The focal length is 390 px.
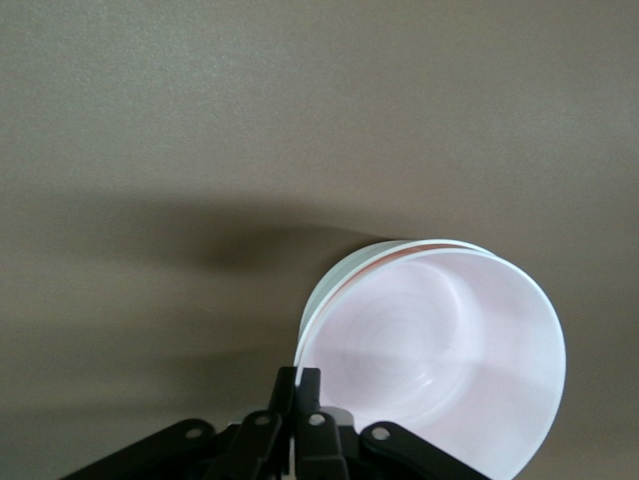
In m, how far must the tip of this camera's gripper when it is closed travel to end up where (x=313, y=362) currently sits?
0.025

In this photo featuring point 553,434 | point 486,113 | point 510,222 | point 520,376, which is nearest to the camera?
point 520,376

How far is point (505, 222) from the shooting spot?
218 millimetres

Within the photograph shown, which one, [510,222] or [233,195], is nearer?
[233,195]

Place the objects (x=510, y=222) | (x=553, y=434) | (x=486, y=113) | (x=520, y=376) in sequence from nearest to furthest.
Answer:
(x=520, y=376)
(x=486, y=113)
(x=510, y=222)
(x=553, y=434)

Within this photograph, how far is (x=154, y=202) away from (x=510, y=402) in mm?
185

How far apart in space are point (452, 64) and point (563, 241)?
0.415 feet

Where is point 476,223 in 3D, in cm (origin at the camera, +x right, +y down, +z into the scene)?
(8.5, -1.2, 21.4)

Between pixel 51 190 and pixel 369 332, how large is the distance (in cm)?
15.7

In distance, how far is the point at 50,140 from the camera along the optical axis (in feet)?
0.512

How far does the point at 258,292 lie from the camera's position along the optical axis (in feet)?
0.636

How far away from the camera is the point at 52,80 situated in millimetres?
151

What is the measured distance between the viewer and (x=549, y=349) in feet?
0.538

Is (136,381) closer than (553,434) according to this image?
Yes

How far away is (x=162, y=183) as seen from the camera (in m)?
0.170

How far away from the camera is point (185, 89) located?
0.535 ft

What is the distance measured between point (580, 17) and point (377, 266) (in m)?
0.172

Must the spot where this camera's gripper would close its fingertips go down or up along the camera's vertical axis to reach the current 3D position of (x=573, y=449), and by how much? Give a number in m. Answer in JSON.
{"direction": "down", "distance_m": 0.089}

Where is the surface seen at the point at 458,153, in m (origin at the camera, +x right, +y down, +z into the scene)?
(0.071, -0.047, 0.200)

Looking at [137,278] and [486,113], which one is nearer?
[137,278]

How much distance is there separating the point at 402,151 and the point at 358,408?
132mm

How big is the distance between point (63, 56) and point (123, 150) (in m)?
0.040

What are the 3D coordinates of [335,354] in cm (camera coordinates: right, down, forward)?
(0.7, 5.5, 19.3)

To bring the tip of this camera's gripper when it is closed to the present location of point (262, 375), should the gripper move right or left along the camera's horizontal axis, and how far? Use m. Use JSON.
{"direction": "left", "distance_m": 0.022}

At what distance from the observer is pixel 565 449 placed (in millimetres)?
282

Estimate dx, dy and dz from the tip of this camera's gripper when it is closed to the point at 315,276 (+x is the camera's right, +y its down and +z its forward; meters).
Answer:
(0.006, -0.046, 0.035)

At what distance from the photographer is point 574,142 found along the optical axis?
21.6 centimetres
